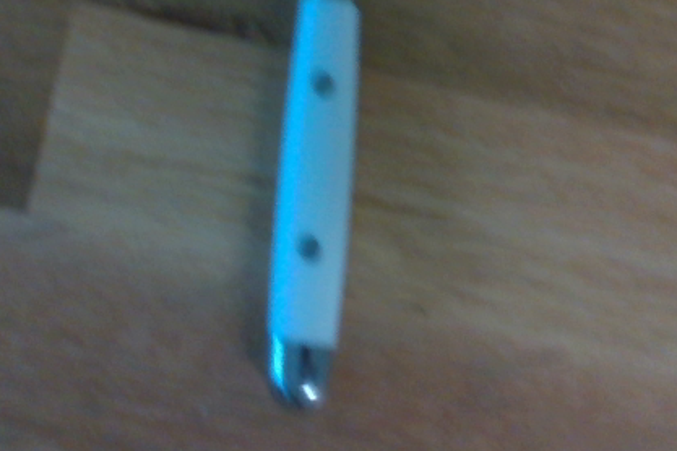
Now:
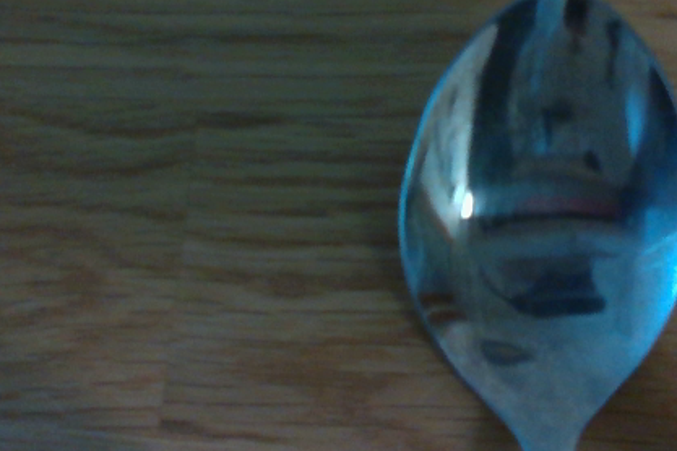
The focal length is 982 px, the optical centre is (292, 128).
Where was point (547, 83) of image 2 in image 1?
out of view
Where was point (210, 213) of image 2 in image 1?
out of view
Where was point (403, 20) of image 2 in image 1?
out of view
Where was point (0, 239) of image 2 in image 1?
out of view
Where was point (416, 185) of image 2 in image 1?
out of view
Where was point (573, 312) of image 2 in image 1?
out of view
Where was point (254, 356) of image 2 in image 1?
out of view
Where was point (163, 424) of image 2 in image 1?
out of view
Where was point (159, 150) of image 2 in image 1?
out of view
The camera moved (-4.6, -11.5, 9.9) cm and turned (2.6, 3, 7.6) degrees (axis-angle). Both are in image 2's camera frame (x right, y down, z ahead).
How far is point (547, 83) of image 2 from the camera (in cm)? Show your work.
Match in image 1: out of view, so can't triangulate
Depth by eye: about 14.9 cm
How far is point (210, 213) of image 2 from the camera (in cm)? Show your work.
Match in image 1: out of view, so can't triangulate
Depth by eye: about 17.4 cm
